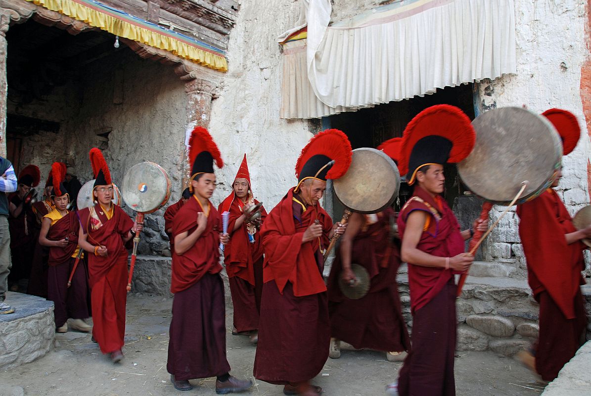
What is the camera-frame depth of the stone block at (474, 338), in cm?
435.2
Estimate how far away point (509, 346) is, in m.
4.168
